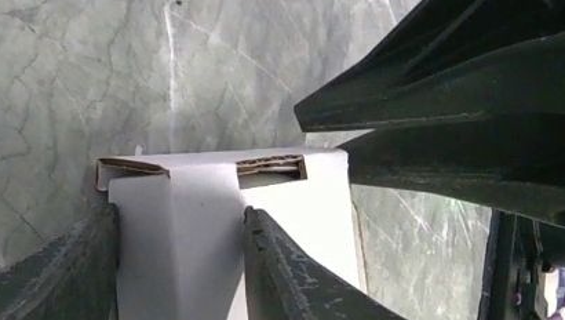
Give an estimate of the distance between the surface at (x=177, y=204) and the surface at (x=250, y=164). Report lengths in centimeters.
2.7 cm
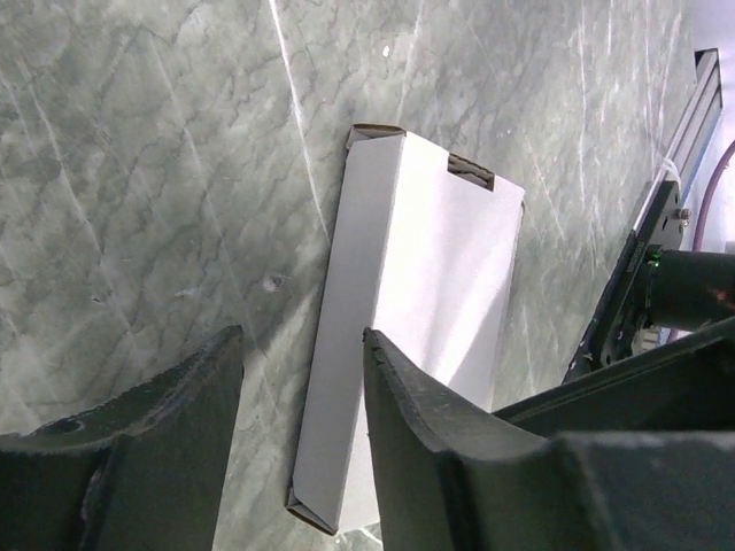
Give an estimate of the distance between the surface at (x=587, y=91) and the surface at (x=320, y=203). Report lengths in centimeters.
23.4 cm
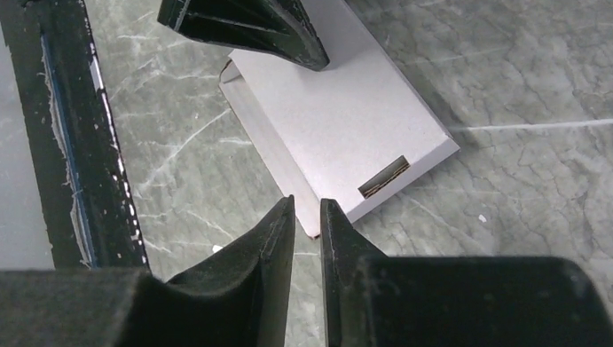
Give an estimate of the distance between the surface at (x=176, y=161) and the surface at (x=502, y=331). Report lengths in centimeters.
30.3 cm
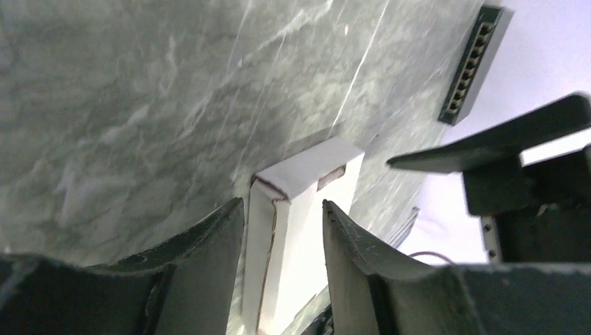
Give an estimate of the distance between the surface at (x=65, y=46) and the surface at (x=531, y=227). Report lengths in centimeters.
27.4 cm
